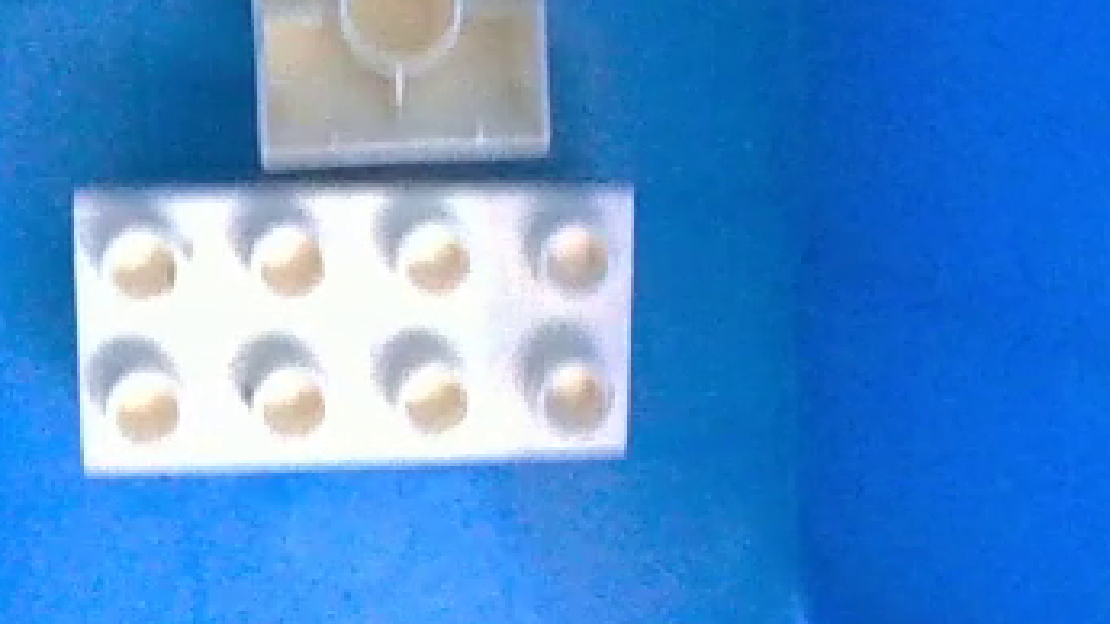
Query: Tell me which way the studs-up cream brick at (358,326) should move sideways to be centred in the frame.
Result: right
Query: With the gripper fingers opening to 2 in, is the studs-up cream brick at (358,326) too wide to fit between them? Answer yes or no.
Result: no
